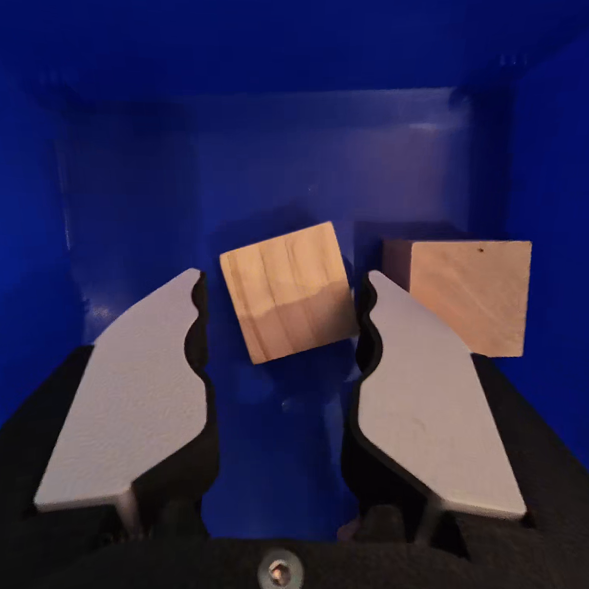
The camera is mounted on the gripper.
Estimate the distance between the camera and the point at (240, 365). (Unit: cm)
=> 17.3
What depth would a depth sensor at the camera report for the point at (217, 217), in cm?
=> 16.3
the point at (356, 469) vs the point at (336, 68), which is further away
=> point at (336, 68)
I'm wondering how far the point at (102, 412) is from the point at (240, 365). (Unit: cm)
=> 10.0
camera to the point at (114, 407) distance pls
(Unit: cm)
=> 7.5
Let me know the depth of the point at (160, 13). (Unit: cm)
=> 10.6
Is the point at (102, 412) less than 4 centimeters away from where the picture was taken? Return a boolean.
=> False
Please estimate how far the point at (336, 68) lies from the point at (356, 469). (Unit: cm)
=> 13.0
